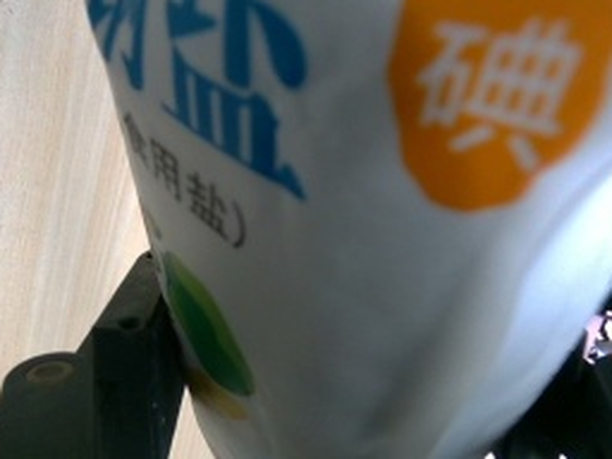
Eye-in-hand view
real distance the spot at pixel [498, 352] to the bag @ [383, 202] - 2.3cm
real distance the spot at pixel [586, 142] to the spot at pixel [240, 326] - 4.0cm
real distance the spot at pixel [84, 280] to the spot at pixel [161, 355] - 15.3cm
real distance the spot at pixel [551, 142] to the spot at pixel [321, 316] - 2.7cm
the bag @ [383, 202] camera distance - 4.6cm
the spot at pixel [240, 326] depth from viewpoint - 6.2cm
